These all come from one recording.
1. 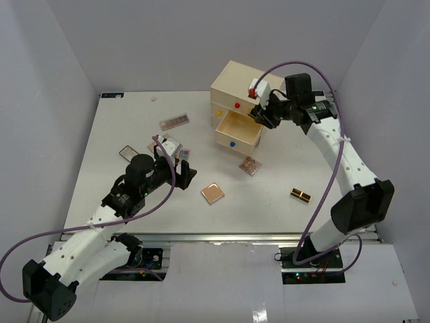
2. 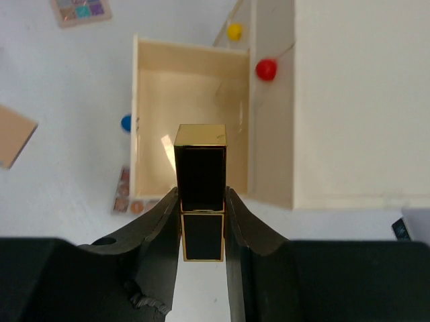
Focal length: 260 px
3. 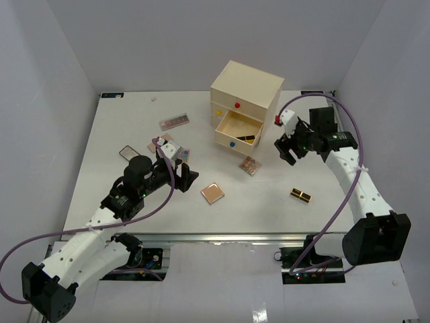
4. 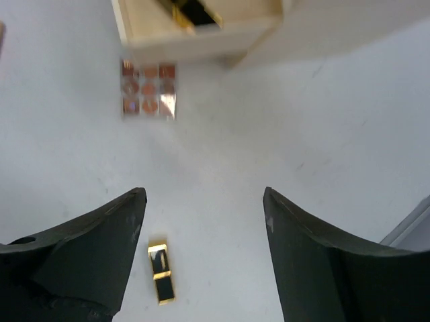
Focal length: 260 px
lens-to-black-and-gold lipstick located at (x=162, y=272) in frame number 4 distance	33.4 cm.
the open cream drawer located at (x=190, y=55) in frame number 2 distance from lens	27.5 cm.
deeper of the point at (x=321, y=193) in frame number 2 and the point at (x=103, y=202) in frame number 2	The point at (x=103, y=202) in frame number 2.
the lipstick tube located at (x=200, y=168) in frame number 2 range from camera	11.4 cm.
